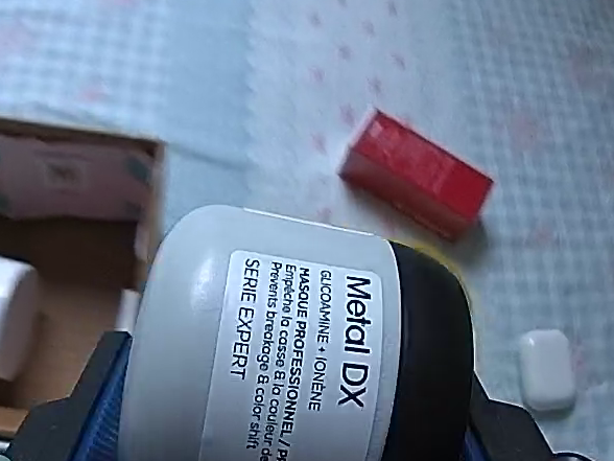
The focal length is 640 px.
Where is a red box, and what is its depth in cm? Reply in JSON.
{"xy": [394, 161], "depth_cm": 50.3}
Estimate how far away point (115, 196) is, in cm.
43.8
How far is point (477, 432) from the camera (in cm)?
9.3
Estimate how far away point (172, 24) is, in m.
0.59
